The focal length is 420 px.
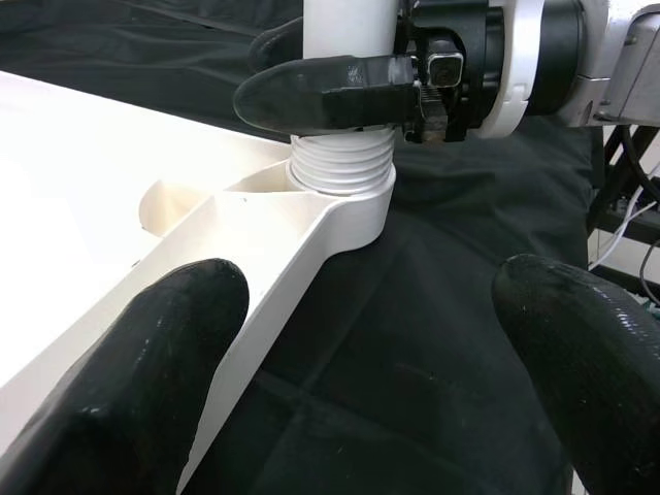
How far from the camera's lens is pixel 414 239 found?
24.5 centimetres

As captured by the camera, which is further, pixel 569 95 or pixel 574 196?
pixel 574 196

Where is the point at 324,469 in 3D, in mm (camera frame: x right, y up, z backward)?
(-3, -78, -145)

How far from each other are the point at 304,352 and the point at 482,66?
0.14 metres

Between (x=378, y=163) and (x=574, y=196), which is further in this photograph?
(x=574, y=196)

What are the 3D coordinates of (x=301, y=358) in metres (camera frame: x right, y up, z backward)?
(-0.014, -0.048, -0.182)

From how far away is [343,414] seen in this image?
164mm

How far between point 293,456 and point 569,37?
18.2cm

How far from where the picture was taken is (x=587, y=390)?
0.07 m

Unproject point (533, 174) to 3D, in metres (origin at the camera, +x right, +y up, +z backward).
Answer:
(0.143, 0.051, -0.300)

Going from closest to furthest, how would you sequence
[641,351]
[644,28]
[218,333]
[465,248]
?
[641,351], [218,333], [644,28], [465,248]

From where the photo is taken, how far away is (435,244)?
24.3 cm

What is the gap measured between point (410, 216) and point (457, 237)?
3.1 centimetres

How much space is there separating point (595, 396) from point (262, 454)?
115 mm

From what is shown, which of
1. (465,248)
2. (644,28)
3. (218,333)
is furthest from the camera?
(465,248)

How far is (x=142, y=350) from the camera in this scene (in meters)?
0.06

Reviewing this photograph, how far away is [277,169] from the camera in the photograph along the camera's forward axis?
0.21 metres

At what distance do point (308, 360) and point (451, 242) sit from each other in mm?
113

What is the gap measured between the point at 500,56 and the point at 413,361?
5.08 inches

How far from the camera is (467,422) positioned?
0.17 metres

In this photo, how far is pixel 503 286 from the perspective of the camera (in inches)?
3.77

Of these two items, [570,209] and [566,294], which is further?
[570,209]

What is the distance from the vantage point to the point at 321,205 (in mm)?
195
